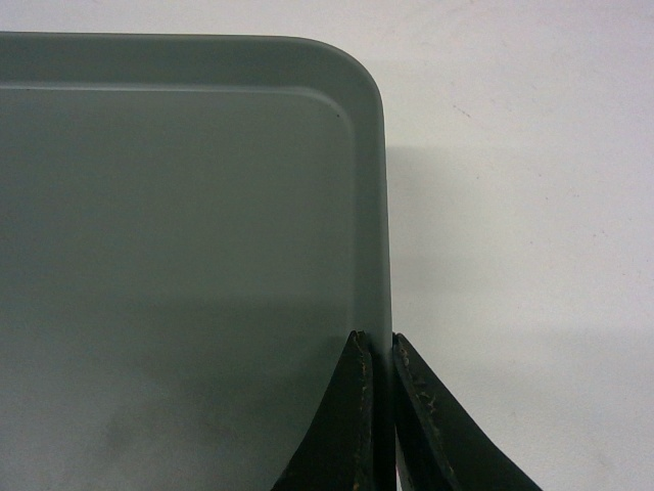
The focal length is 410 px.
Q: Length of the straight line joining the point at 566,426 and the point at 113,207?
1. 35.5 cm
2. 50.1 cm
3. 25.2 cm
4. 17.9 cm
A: 4. 17.9 cm
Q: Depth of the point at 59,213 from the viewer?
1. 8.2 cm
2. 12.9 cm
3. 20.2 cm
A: 2. 12.9 cm
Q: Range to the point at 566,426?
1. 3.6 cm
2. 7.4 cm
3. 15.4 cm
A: 3. 15.4 cm
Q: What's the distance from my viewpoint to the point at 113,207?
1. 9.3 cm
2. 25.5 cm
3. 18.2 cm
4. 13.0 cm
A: 4. 13.0 cm
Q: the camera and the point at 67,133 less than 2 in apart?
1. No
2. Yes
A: 1. No
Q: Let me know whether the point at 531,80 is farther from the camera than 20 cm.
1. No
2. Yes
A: 2. Yes
